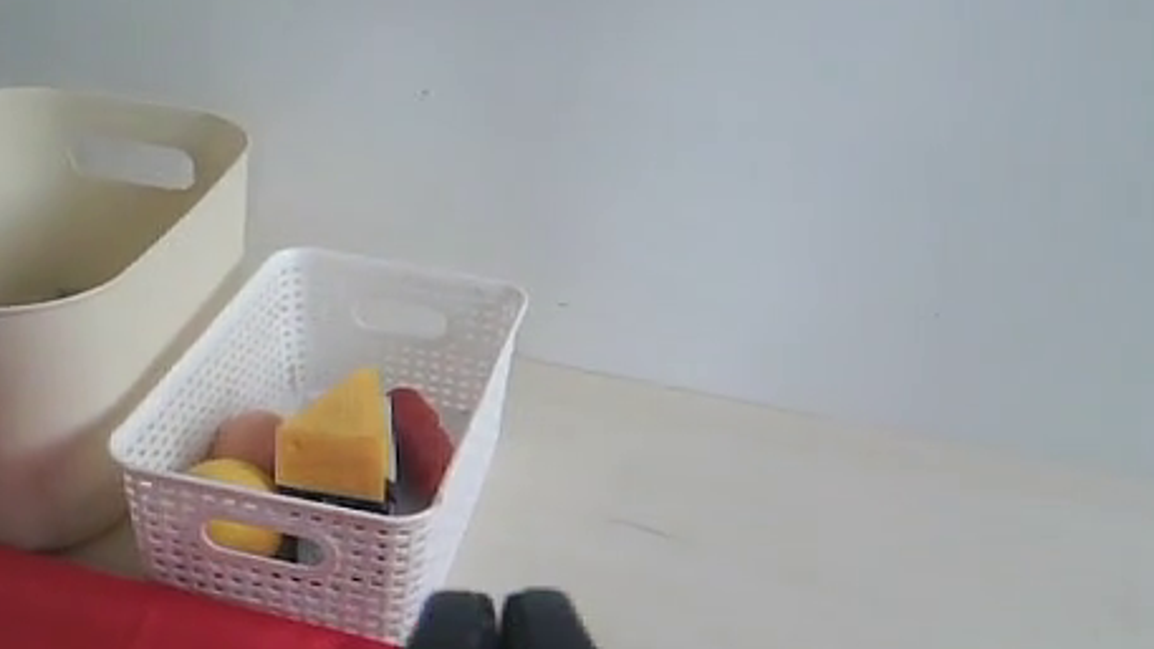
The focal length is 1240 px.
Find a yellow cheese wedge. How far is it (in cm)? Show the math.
Position in the image: (334, 448)
Edge pixels: (276, 436), (390, 436)
Span in the image = 390 − 276 = 114 px
Actual span ≈ 5.1 cm
Distance = focal length × actual span ÷ span in the image = 1240 × 5.1 ÷ 114 = 55.5 cm
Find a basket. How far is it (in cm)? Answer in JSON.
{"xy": [324, 314], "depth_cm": 71.4}
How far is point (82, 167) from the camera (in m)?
0.757
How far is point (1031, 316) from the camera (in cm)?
68.2
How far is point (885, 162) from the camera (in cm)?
65.7
